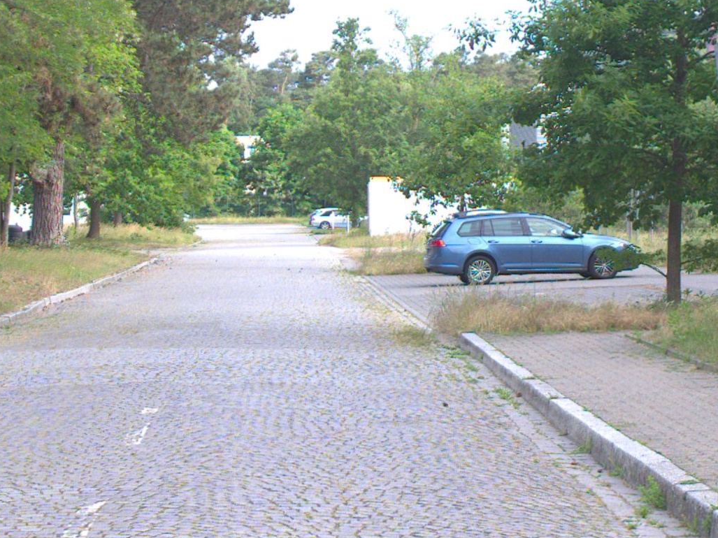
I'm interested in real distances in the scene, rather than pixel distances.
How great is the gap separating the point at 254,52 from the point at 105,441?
60224 mm

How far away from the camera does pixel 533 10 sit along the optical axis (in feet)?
96.9

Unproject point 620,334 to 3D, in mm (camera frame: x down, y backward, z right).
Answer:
(733, -27112, 2951)

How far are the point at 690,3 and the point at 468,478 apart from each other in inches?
630

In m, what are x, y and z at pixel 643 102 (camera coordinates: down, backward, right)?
(-1.87, -27.05, 3.21)

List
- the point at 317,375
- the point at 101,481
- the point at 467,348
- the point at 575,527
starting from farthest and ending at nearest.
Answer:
the point at 467,348 → the point at 317,375 → the point at 101,481 → the point at 575,527

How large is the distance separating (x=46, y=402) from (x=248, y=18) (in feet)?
169

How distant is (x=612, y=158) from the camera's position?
93.7ft

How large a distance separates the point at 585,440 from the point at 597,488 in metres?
3.01

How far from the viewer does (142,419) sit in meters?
17.4

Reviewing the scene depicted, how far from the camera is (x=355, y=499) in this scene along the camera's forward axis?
1274 cm

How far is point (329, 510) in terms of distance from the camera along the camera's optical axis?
12.2 metres

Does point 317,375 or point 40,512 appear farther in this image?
point 317,375

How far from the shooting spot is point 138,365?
917 inches

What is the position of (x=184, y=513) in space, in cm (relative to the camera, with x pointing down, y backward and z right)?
(121, -1196, -87)

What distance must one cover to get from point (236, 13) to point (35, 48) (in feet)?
101

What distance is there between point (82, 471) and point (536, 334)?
13.6 m

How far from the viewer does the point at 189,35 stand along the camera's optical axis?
63.8 meters

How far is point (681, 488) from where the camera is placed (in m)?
13.0

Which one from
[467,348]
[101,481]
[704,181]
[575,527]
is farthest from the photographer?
[704,181]

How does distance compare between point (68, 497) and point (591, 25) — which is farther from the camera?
point (591, 25)

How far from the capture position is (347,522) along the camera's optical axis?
11.8 m

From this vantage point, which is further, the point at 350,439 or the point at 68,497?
the point at 350,439
